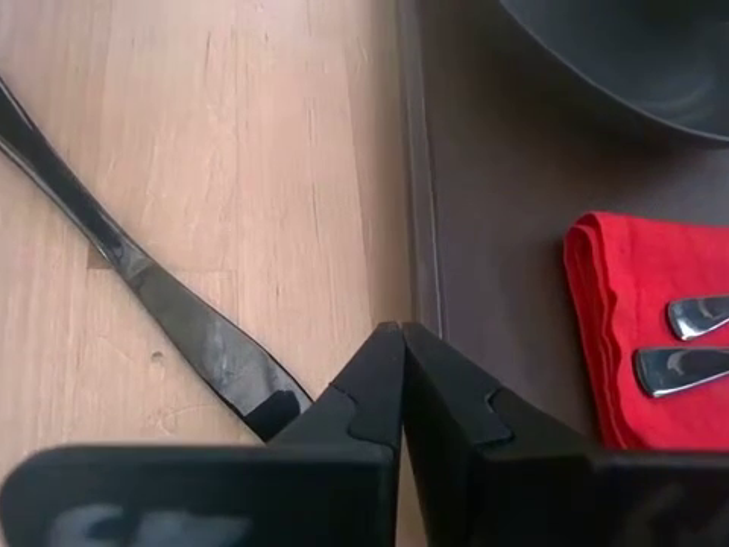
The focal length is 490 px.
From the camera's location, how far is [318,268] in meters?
0.18

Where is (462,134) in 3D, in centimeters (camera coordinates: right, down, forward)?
(4.3, -6.1, 21.7)

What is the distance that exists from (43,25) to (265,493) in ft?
0.69

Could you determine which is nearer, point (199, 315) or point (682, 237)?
point (199, 315)

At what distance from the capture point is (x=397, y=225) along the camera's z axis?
194 mm

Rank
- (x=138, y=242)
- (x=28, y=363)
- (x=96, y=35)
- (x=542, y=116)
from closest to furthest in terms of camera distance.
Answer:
1. (x=28, y=363)
2. (x=138, y=242)
3. (x=96, y=35)
4. (x=542, y=116)

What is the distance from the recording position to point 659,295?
0.21 meters

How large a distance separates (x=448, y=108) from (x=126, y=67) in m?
0.13

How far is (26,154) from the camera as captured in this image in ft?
0.52

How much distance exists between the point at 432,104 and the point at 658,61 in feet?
0.48

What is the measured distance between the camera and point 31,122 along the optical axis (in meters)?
0.16

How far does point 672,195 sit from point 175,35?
23.8 cm

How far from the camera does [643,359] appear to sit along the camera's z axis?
7.64 inches

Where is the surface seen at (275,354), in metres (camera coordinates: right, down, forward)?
(-0.029, 0.027, 0.162)

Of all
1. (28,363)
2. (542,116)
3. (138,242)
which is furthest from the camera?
(542,116)

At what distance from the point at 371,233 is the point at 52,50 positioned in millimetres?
135

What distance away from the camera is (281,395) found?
157 mm

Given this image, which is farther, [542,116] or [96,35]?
[542,116]

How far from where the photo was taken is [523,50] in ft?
0.68

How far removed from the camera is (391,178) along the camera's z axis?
0.20 metres

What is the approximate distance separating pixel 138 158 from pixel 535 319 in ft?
0.52

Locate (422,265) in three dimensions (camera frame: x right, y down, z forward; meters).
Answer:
(0.022, -0.003, 0.187)

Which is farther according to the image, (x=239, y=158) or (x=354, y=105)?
(x=354, y=105)
